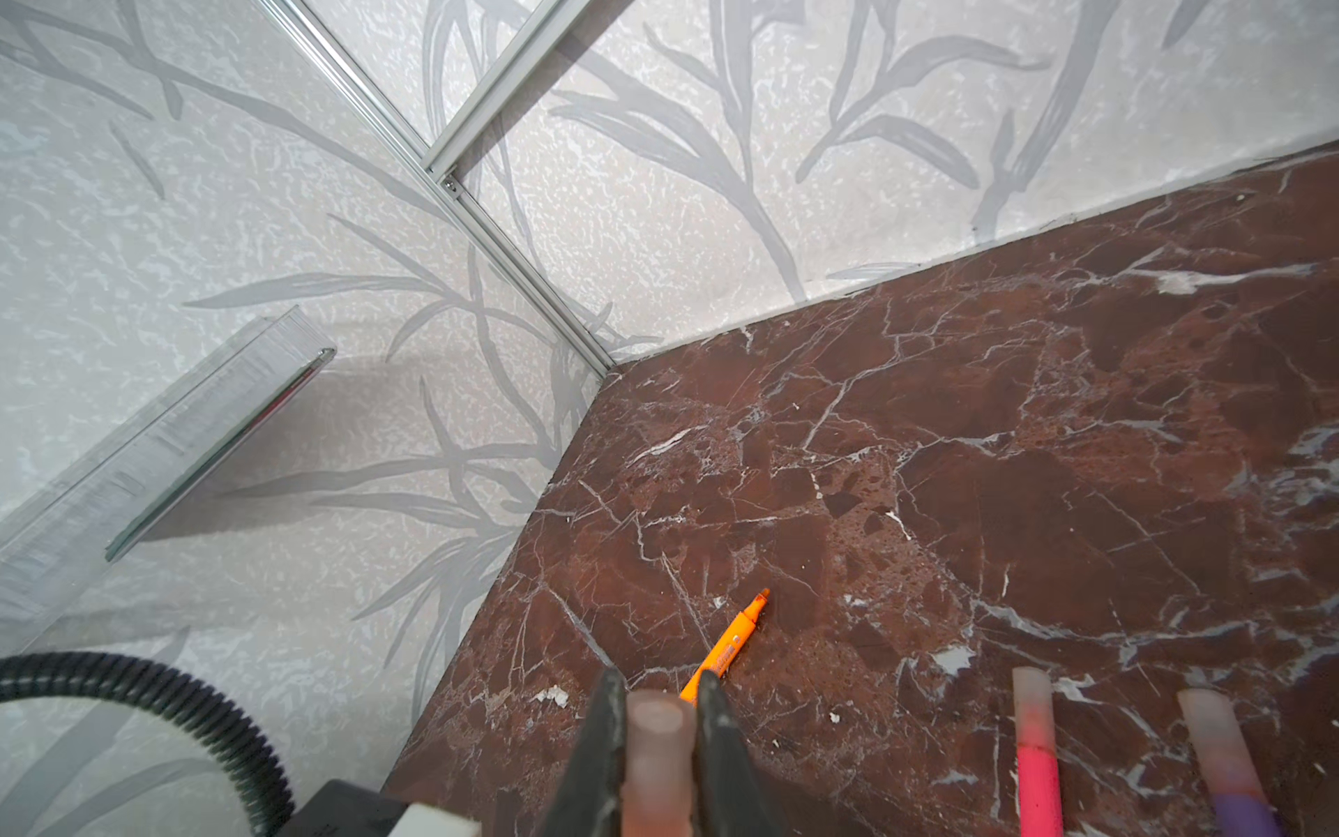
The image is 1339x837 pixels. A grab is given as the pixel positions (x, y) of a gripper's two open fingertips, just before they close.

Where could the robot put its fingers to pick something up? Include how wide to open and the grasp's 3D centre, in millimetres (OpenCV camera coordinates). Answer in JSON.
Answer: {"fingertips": [[729, 615], [762, 655]], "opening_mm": 43, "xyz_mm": [72, 153, 362]}

